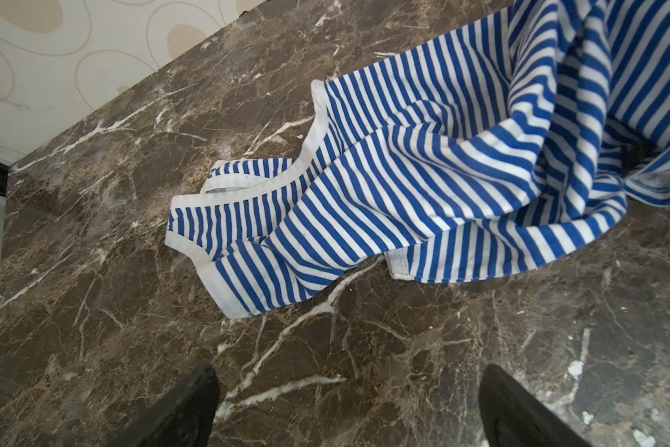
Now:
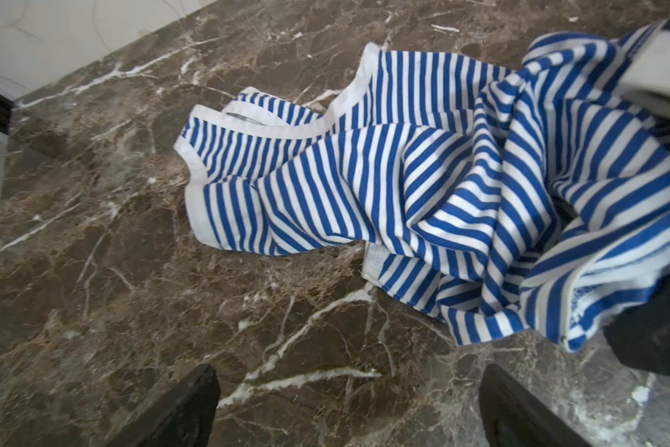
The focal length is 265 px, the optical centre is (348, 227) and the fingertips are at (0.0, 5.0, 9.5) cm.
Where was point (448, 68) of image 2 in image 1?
[386, 73]
